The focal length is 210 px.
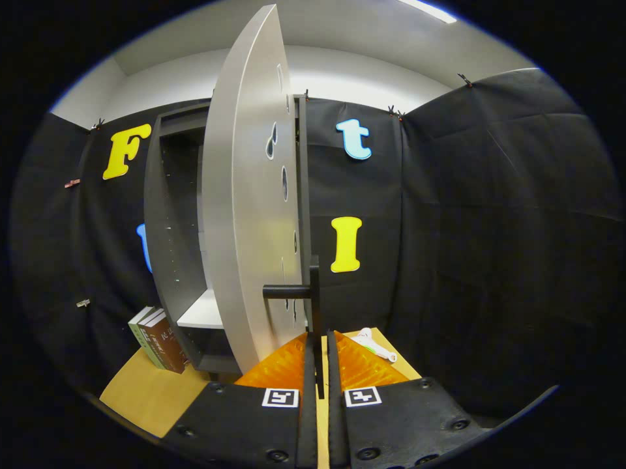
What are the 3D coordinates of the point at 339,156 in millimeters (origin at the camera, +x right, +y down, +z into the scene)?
(132, -458, 1021)

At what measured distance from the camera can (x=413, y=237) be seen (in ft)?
3.611

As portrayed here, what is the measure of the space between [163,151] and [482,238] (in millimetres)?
1141

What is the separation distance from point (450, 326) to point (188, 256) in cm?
121.3

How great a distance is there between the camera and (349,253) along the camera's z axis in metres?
1.122

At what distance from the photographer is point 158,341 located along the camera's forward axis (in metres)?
0.480

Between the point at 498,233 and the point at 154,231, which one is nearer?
the point at 154,231

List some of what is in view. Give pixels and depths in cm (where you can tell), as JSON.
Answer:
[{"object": "wooden table", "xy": [151, 397]}, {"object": "white shelf", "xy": [203, 312], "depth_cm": 51.7}, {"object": "tall dark cabinet", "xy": [175, 221], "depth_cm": 51.3}]

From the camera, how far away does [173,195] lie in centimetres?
49.7

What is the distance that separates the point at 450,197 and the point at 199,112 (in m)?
1.027

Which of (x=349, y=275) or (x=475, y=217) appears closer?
(x=475, y=217)

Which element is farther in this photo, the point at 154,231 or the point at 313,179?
the point at 313,179

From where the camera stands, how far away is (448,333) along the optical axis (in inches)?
33.05

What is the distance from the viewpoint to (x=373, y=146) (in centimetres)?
104.0

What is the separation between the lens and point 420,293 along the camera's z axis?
3.590 ft

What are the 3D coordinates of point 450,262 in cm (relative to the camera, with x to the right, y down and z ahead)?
(66.0, 14.6, 86.5)

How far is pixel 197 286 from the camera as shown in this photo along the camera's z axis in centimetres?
62.1

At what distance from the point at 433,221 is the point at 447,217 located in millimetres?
92
